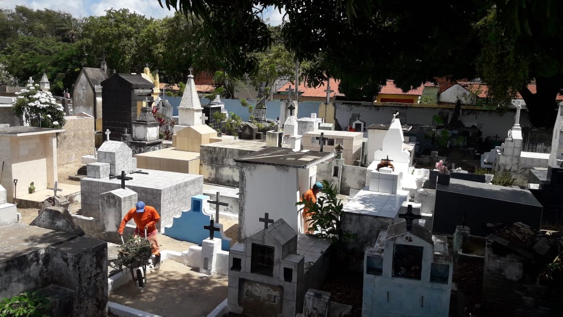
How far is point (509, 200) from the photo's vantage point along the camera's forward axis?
8.80 metres

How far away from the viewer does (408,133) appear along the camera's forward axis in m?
21.1

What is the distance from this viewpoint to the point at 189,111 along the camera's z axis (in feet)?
59.7

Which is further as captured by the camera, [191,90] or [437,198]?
[191,90]

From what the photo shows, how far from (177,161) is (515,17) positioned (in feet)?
39.8

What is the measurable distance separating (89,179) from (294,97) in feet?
82.5

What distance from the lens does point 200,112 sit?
60.9 ft

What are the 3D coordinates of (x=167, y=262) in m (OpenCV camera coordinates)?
(-2.17, 1.99, 8.59)

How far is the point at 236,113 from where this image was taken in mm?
32000

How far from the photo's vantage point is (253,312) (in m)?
6.39

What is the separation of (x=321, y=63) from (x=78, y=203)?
8028 mm

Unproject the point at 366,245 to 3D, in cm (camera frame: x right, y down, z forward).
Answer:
(146, 149, 771)

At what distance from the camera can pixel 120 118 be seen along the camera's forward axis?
62.4ft

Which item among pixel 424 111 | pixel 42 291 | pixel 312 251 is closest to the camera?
pixel 42 291

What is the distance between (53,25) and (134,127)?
5047 centimetres

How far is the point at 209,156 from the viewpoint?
14594 mm

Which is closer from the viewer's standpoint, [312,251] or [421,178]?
[312,251]

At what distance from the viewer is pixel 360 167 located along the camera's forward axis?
555 inches

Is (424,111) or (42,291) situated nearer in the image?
(42,291)

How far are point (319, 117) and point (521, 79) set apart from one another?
1648 centimetres

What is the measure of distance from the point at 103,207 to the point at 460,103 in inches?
794

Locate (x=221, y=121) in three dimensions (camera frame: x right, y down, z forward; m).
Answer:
(-3.07, -1.89, 22.88)

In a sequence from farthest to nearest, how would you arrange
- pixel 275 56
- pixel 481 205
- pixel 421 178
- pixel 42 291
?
1. pixel 275 56
2. pixel 421 178
3. pixel 481 205
4. pixel 42 291
